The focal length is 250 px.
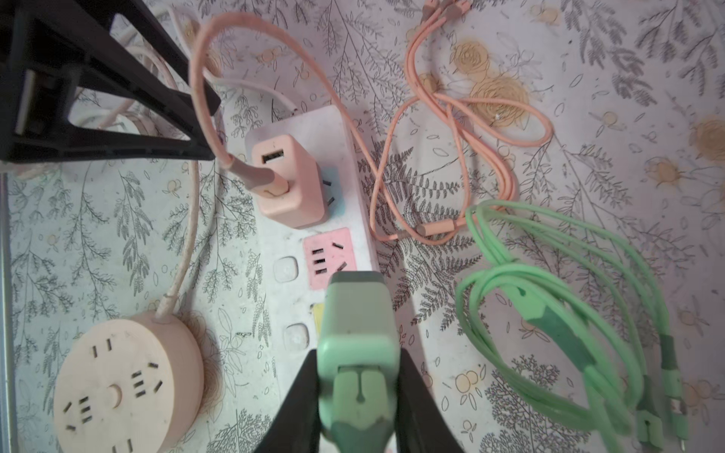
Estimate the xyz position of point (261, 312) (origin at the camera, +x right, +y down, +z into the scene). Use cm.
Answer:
(-7.7, 6.9, 20.3)

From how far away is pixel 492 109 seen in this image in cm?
19.8

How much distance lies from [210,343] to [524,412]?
235 mm

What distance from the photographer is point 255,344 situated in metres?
0.20

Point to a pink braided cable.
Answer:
(451, 157)

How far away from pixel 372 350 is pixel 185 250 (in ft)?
0.63

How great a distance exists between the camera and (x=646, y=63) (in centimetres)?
18.6

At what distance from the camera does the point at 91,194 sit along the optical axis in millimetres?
243

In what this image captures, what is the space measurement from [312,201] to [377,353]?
8.8cm

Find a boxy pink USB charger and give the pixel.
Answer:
(304, 193)

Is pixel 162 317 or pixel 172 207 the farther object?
pixel 172 207

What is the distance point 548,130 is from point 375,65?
0.14 metres

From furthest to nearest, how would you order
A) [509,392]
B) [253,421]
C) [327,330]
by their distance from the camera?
[253,421] > [509,392] > [327,330]

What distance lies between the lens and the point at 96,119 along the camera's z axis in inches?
9.98

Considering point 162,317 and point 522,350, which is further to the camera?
point 162,317

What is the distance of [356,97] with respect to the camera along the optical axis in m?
0.22

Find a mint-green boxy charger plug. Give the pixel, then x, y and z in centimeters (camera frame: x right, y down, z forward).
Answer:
[359, 313], at (0.0, 2.9, 8.4)

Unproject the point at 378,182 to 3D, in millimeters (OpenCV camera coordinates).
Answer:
(14, -24, 171)

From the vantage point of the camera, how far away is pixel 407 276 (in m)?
0.19

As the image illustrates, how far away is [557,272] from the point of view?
17.6cm
